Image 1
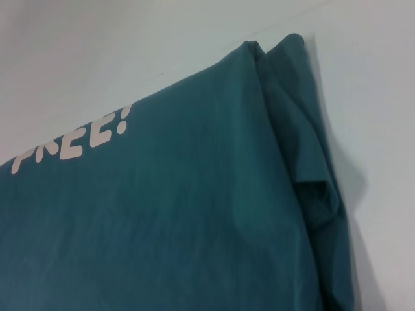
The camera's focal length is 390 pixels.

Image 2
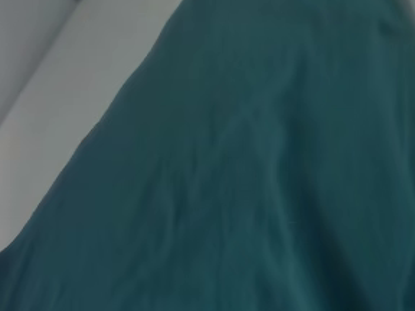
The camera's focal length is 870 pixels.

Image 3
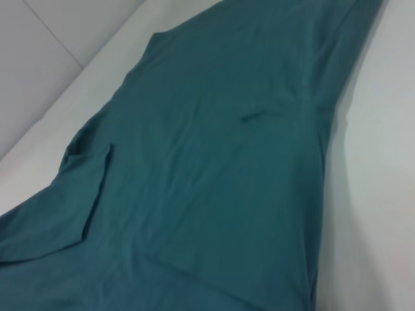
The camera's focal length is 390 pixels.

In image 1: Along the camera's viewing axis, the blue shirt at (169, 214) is 28.8 cm out.
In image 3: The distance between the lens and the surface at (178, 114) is 51.7 cm.
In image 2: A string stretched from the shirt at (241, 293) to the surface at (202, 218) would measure 8.5 cm.
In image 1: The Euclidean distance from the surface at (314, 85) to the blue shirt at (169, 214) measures 14.3 cm.
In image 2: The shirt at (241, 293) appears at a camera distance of 41.4 cm.
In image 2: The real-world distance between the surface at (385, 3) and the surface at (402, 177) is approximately 10.8 cm.
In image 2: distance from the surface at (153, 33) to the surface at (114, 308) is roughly 25.9 cm
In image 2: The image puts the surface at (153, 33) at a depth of 72.2 cm.
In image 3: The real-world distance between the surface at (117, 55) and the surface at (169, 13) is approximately 16.8 cm.
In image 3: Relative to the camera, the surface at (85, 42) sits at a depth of 117.4 cm.
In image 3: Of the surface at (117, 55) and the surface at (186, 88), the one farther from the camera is the surface at (117, 55).
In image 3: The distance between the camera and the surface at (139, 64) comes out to 80.4 cm.
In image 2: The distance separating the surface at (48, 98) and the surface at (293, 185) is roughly 59.6 cm.
